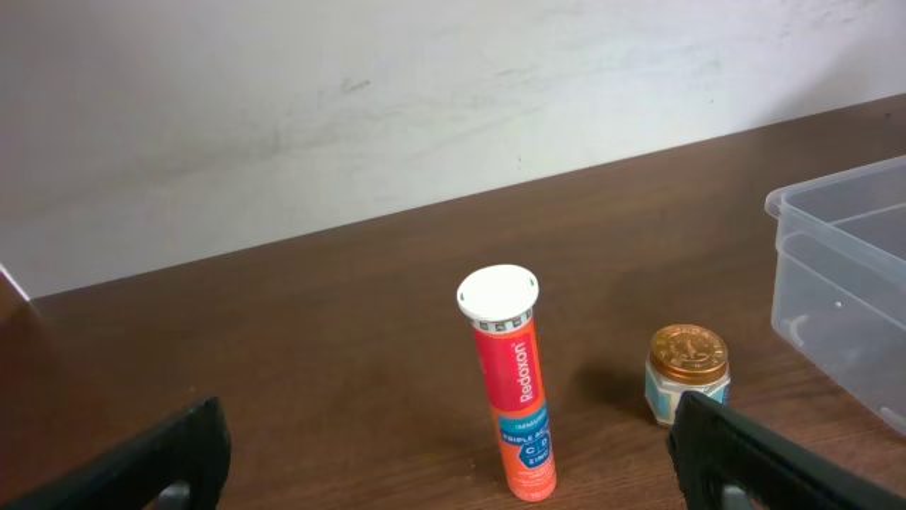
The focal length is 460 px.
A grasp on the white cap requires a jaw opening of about 3.2 cm.
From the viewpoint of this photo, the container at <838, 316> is 25.4 cm away.
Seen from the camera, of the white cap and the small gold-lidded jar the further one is the small gold-lidded jar.
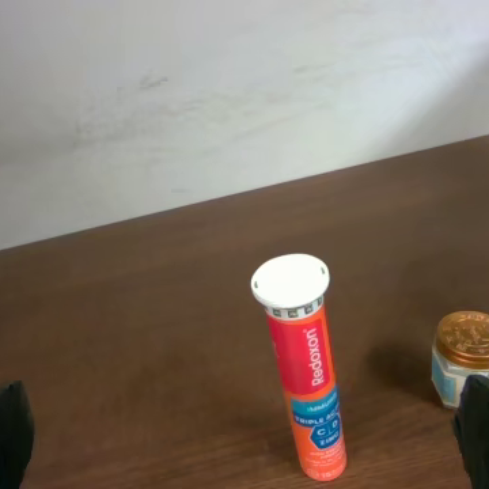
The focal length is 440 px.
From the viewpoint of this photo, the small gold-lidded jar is 23.9 cm away.
